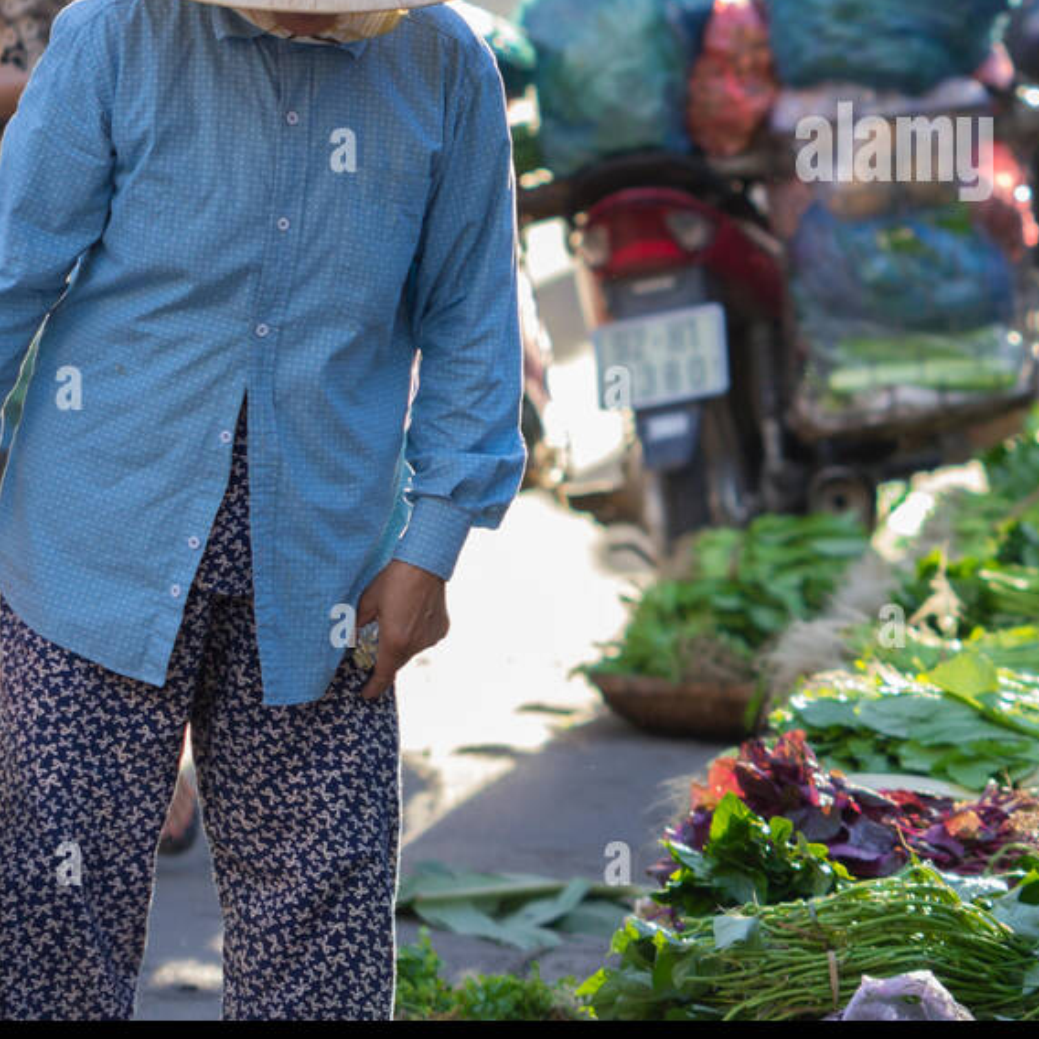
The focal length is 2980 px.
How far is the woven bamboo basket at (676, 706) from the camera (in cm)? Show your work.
Opposite edges: (593, 685), (763, 699)
True size ≈ 35.1 cm
Apparent size = √((763 − 593)² + (699 − 685)²) = 171 px
Distance from the camera = focal length × true size / apparent size = 2980 × 35.1 / 171 = 611.7 cm
